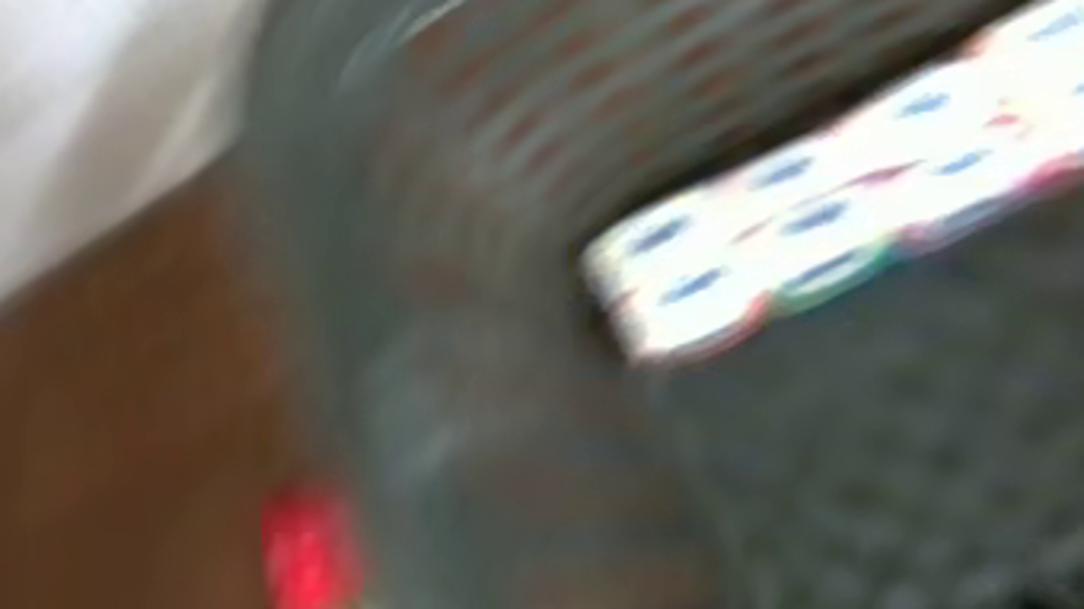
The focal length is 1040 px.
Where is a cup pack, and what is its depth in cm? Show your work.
Position in the image: (977, 116)
Edge pixels: (941, 62), (1016, 202)
Size in pixels = sqrt((1016 - 941)**2 + (202 - 62)**2) = 159 px
Actual size ~ 6.2 cm
Distance = focal length * actual size / size in pixels = 1040 * 6.2 / 159 = 40.6 cm
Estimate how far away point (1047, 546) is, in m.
0.405
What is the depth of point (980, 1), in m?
0.401
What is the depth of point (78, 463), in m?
0.618
